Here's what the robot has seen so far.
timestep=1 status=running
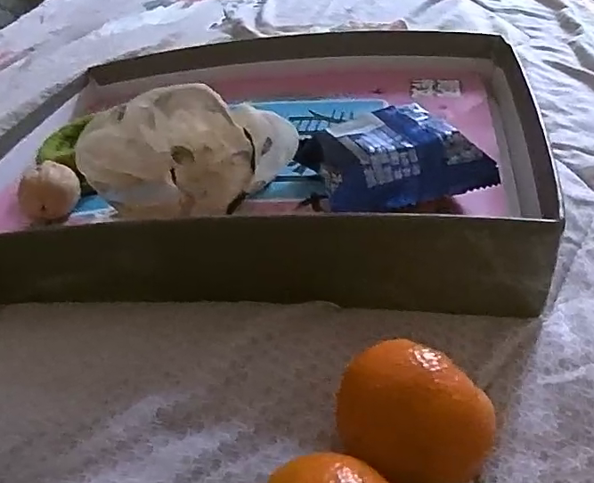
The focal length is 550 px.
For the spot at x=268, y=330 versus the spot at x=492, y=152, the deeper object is the spot at x=492, y=152.
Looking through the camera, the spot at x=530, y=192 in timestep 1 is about 20cm away.
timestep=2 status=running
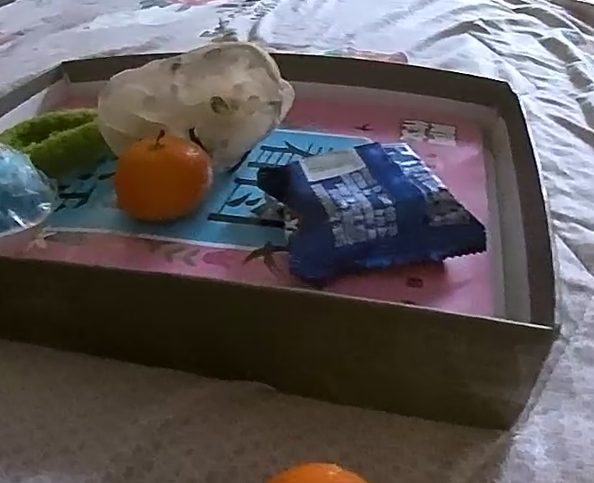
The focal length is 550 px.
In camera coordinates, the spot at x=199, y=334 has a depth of 14cm.
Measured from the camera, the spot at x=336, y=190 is 19cm away.
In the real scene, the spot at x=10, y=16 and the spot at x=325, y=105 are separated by 60cm, point to point.
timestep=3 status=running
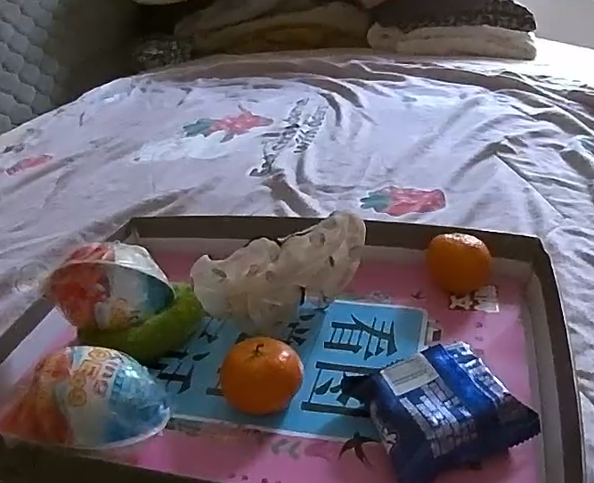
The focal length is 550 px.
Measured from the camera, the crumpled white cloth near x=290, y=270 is 28cm away.
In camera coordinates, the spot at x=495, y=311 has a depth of 31cm.
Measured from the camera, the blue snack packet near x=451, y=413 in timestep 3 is 20cm away.
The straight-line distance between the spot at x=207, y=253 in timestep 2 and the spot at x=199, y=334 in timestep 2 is 6cm.
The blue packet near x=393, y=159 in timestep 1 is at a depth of 20cm.
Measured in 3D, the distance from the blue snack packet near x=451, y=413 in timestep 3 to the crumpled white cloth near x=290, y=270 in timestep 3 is 11cm.
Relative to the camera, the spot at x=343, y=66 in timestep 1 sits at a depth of 36cm.
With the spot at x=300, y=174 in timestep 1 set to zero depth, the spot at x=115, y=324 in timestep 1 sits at -6cm.
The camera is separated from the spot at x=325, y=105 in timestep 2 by 32cm.
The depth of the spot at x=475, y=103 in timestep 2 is 31cm.
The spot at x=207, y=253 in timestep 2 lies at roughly 20cm from the camera.
